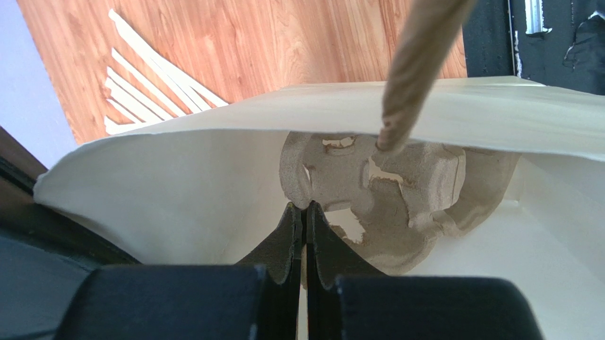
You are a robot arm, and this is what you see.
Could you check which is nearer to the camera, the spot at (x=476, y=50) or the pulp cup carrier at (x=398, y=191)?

The pulp cup carrier at (x=398, y=191)

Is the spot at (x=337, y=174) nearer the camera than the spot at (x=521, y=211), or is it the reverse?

The spot at (x=337, y=174)

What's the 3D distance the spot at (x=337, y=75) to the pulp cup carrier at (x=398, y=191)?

Approx. 8.6 in

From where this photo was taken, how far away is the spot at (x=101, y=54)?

Approx. 19.9 in

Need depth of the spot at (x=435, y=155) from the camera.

Approx. 6.0 in

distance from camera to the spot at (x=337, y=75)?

Approx. 13.6 in

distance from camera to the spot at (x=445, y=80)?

Approx. 11.6 in

